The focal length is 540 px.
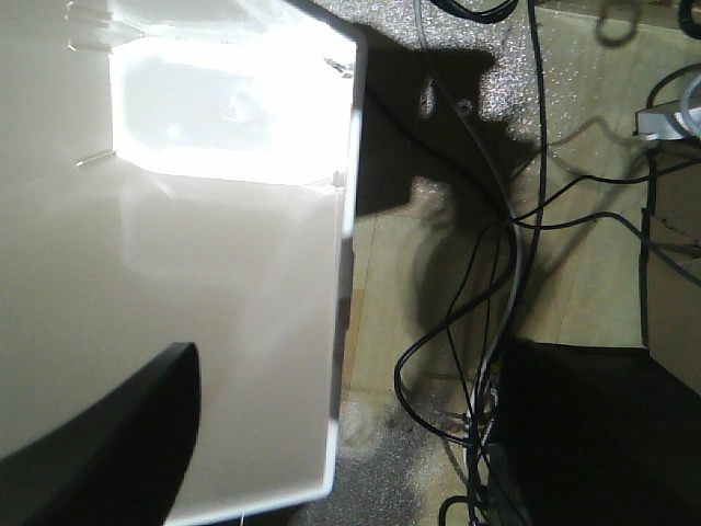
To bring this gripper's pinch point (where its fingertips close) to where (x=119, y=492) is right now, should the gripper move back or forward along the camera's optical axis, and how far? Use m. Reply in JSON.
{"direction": "back", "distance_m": 0.041}

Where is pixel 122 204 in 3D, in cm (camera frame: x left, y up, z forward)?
(20.8, 3.7, 49.7)

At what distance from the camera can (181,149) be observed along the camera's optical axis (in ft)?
2.011

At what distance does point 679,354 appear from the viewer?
61.5 cm

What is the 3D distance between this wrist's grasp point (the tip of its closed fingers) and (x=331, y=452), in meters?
0.120

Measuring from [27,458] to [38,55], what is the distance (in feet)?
1.400

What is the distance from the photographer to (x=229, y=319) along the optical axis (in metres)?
0.366

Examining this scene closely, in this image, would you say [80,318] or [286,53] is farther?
[286,53]

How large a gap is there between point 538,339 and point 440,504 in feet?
0.942

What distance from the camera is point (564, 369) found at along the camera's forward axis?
0.340ft

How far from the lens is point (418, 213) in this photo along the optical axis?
0.658 meters

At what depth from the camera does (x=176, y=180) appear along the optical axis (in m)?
0.599

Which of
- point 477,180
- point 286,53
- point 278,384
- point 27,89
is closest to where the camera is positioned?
point 278,384

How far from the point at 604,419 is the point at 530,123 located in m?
0.600

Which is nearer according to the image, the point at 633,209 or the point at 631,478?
the point at 631,478

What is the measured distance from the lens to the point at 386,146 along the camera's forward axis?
2.084 feet

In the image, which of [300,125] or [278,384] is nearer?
[278,384]

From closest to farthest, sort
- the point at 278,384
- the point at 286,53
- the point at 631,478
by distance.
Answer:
1. the point at 631,478
2. the point at 278,384
3. the point at 286,53

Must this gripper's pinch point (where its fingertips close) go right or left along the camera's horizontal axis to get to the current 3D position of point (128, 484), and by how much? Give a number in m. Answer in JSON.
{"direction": "left", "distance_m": 0.034}

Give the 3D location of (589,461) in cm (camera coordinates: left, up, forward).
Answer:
(-3.6, -3.3, 8.2)

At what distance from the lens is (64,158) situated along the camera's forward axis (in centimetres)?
48.4

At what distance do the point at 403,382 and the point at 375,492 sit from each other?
7.38 inches

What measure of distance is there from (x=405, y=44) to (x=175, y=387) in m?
0.562

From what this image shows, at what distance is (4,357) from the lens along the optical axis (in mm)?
286

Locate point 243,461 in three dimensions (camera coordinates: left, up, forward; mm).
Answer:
(49, -100, 251)

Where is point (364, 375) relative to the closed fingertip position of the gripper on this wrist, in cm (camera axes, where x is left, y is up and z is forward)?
(-1.9, -14.6, 61.2)

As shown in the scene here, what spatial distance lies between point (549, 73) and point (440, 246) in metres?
0.231
